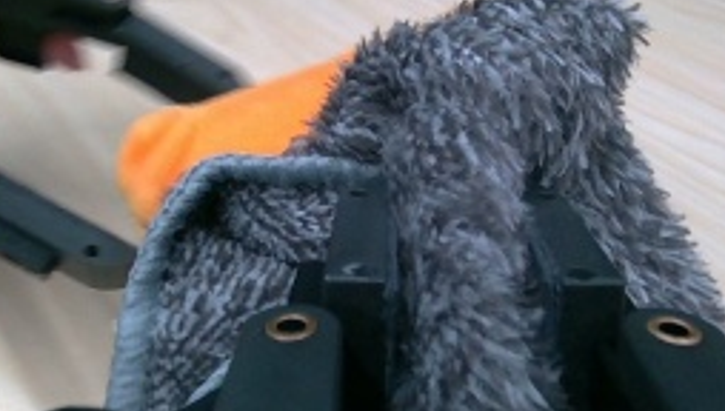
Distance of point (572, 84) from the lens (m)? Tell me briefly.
The camera is 0.091 m from point (572, 84).

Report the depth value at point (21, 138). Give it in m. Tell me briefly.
That's 0.283 m.

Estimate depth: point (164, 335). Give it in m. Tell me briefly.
0.098 m, roughly.

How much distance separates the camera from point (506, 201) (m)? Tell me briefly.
The camera is 0.083 m from point (506, 201).

